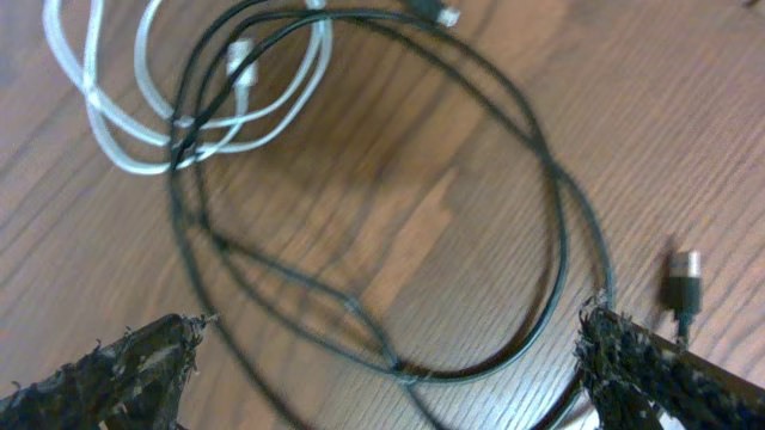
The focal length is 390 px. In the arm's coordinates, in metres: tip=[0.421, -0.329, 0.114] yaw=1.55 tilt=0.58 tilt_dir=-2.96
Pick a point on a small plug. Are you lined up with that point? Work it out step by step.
Small plug: pixel (681, 294)
Where the gripper would land: (408, 307)
Error right in the image ≈ 0.137 m
Error up in the image ≈ 0.009 m
Image right, in the arm's axes = (cos(yaw), sin(yaw)) = (cos(1.55), sin(1.55)) = (0.021, 1.000)
Image up, in the arm's axes = (-sin(yaw), cos(yaw)) = (-1.000, 0.021)
Move = error right × image right + error up × image up = 0.137 × (0.021, 1.000) + 0.009 × (-1.000, 0.021) = (-0.006, 0.137) m
New position = tip + move = (0.421, -0.329) + (-0.006, 0.137) = (0.415, -0.192) m
Length of the move = √((-0.006)² + 0.137²) = 0.137 m
Lined up (within 0.02 m)? 0.137 ≥ 0.02, so no
